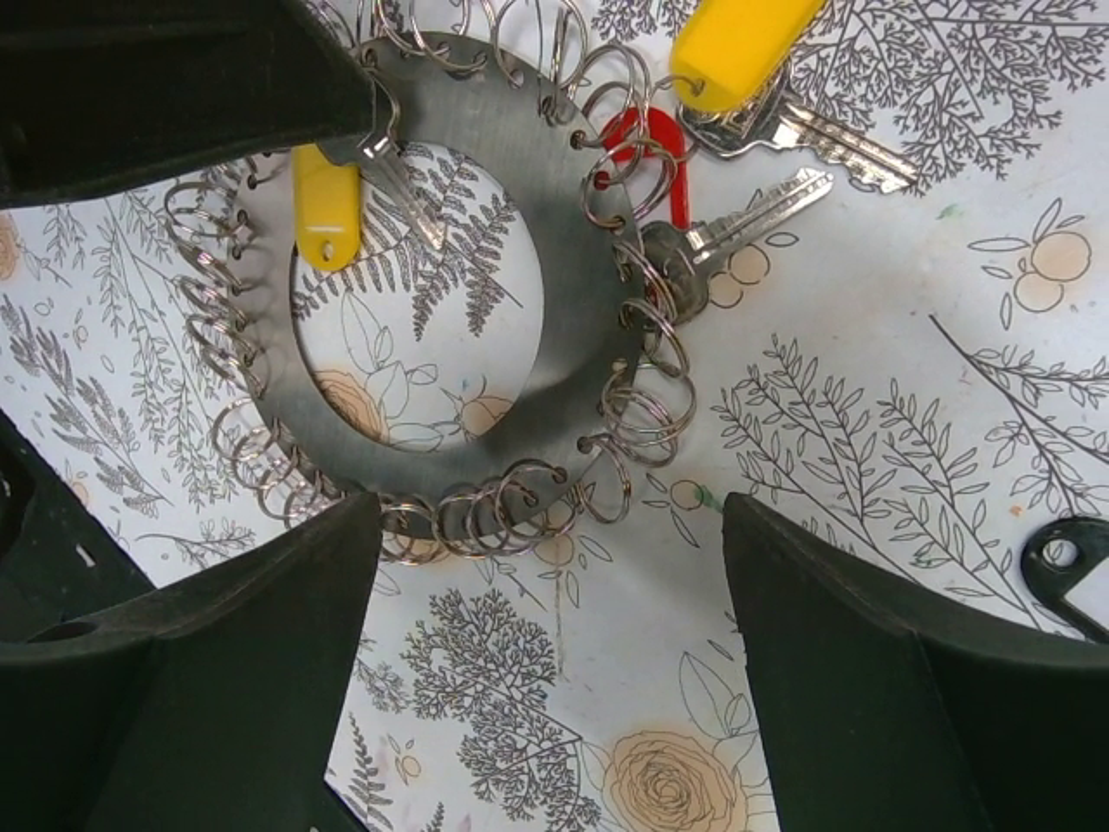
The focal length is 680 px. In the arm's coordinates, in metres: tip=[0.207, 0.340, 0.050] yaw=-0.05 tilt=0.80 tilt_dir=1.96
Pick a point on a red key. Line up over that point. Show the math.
Red key: pixel (664, 129)
Going straight down, the gripper lands at: (604, 475)
Gap right in the picture ≈ 0.015 m
Gap up in the picture ≈ 0.085 m
Picture right, in the arm's axes = (cos(yaw), sin(yaw)) = (cos(-0.05), sin(-0.05)) = (0.999, -0.050)
Picture up, in the arm's axes = (-sin(yaw), cos(yaw)) = (0.050, 0.999)
Move = gap right × picture right + gap up × picture up = 0.015 × (0.999, -0.050) + 0.085 × (0.050, 0.999) = (0.019, 0.084) m
Target = tip + move = (0.207, 0.340) + (0.019, 0.084) = (0.226, 0.424) m
Distance to move = √(0.019² + 0.084²) = 0.086 m
Lined up before moving (within 0.02 m)? 0.086 ≥ 0.02, so no
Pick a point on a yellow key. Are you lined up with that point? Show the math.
Yellow key: pixel (324, 189)
Going straight down, the gripper lands at: (604, 475)
Gap right in the picture ≈ -0.082 m
Gap up in the picture ≈ 0.077 m
Picture right, in the arm's axes = (cos(yaw), sin(yaw)) = (cos(-0.05), sin(-0.05)) = (0.999, -0.050)
Picture up, in the arm's axes = (-sin(yaw), cos(yaw)) = (0.050, 0.999)
Move = gap right × picture right + gap up × picture up = -0.082 × (0.999, -0.050) + 0.077 × (0.050, 0.999) = (-0.078, 0.081) m
Target = tip + move = (0.207, 0.340) + (-0.078, 0.081) = (0.129, 0.421) m
Distance to move = √((-0.078)² + 0.081²) = 0.112 m
Lined up (within 0.02 m)? 0.112 ≥ 0.02, so no
